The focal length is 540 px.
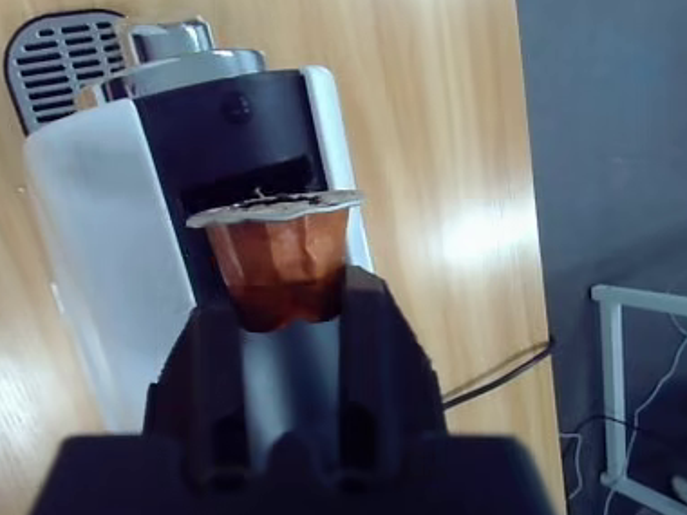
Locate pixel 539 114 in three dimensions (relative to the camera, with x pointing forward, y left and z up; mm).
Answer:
(1621, -546, 396)

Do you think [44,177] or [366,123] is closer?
[44,177]

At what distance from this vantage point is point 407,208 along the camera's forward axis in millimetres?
450

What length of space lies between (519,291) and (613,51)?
154.0 centimetres

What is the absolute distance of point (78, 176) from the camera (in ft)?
0.458

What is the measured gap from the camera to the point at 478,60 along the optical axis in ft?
1.561

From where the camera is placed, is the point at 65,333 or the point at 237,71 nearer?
the point at 237,71

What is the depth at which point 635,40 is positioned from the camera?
1827mm

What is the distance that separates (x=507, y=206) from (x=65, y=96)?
0.373 meters

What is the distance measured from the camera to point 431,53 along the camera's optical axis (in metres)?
0.449

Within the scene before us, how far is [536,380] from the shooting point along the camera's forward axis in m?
0.551

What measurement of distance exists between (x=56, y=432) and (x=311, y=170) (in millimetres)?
268

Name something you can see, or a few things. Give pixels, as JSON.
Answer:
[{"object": "orange capsule", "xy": [277, 255]}]

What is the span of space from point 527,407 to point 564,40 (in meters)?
1.409

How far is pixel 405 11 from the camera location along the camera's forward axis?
0.433 meters

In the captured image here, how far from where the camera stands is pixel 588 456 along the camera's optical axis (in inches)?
74.95

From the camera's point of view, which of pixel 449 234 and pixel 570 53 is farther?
pixel 570 53

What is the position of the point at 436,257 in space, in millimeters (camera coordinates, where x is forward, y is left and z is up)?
(471, -79, -1)
